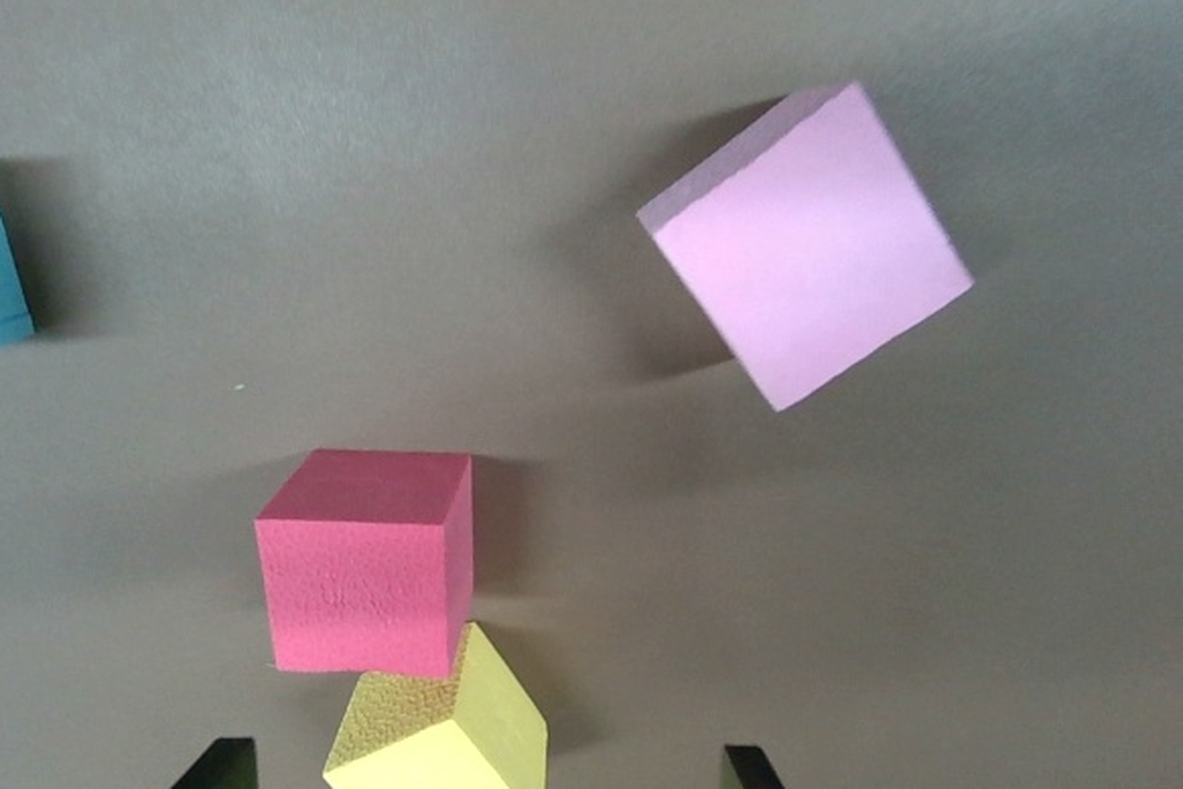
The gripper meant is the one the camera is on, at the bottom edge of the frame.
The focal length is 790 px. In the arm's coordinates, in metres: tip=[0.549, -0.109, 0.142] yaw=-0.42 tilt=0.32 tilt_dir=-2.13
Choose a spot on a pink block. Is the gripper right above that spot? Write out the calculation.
Pink block: pixel (806, 240)
Going straight down, the gripper lands at: (530, 496)
Gap right in the image ≈ 0.077 m
Gap up in the image ≈ 0.100 m
Image right, in the arm's axes = (cos(yaw), sin(yaw)) = (cos(-0.42), sin(-0.42)) = (0.913, -0.408)
Image up, in the arm's axes = (-sin(yaw), cos(yaw)) = (0.408, 0.913)
Move = gap right × image right + gap up × image up = 0.077 × (0.913, -0.408) + 0.100 × (0.408, 0.913) = (0.111, 0.060) m
Goal = tip + move = (0.549, -0.109) + (0.111, 0.060) = (0.660, -0.049) m
Distance to move = √(0.111² + 0.060²) = 0.126 m
Lined up (within 0.02 m)? 0.126 ≥ 0.02, so no
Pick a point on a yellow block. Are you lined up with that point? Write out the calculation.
Yellow block: pixel (437, 761)
Going straight down, the gripper lands at: (530, 496)
Gap right in the image ≈ -0.031 m
Gap up in the image ≈ -0.080 m
Image right, in the arm's axes = (cos(yaw), sin(yaw)) = (cos(-0.42), sin(-0.42)) = (0.913, -0.408)
Image up, in the arm's axes = (-sin(yaw), cos(yaw)) = (0.408, 0.913)
Move = gap right × image right + gap up × image up = -0.031 × (0.913, -0.408) + (-0.080) × (0.408, 0.913) = (-0.061, -0.060) m
Goal = tip + move = (0.549, -0.109) + (-0.061, -0.060) = (0.488, -0.169) m
Distance to move = √((-0.061)² + (-0.060)²) = 0.086 m
Lined up (within 0.02 m)? 0.086 ≥ 0.02, so no
